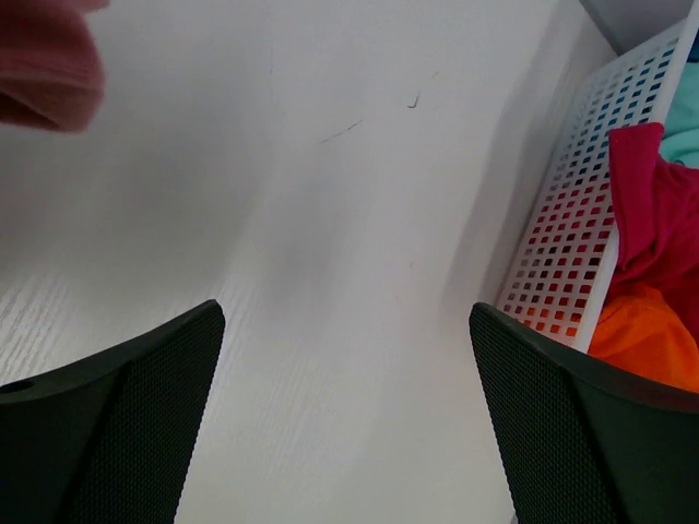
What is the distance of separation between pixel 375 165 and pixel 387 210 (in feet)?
0.107

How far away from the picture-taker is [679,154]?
1.162ft

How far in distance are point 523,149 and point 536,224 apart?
0.231ft

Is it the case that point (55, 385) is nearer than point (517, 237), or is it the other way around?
point (55, 385)

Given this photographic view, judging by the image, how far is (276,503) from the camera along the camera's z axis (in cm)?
28.0

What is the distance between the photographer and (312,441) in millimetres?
290

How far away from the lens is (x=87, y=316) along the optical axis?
0.215 m

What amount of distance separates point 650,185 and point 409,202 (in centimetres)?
15.9

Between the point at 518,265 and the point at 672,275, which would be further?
the point at 518,265

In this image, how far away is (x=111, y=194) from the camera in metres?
0.216

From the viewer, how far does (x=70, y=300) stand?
0.210m

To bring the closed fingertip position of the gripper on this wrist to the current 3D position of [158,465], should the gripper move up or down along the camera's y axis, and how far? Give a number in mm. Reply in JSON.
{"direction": "down", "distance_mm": 31}

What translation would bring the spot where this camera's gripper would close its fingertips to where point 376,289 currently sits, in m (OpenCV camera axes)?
(0.021, 0.002, 0.158)

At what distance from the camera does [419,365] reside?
335 millimetres

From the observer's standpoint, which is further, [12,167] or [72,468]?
[12,167]

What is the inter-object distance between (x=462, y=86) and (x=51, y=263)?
0.984 feet

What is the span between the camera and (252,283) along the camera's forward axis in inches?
10.19

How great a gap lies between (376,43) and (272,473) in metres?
0.295

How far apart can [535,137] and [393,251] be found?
0.616 feet

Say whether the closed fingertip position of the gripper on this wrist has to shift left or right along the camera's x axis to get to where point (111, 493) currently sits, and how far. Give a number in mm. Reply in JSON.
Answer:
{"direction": "left", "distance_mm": 44}

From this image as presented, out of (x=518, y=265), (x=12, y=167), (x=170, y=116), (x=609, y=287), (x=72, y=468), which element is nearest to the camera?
(x=72, y=468)

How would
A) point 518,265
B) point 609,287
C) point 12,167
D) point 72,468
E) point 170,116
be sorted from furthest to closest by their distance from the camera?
point 518,265 > point 609,287 > point 170,116 > point 12,167 > point 72,468

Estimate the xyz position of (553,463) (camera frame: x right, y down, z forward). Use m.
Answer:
(0.042, 0.042, 0.089)

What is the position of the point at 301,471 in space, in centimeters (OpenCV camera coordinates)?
(-3.3, 14.2, 28.8)

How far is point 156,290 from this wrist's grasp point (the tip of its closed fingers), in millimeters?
131

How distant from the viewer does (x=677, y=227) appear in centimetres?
28.0

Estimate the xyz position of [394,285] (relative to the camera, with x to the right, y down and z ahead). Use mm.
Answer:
(32, 18, 316)
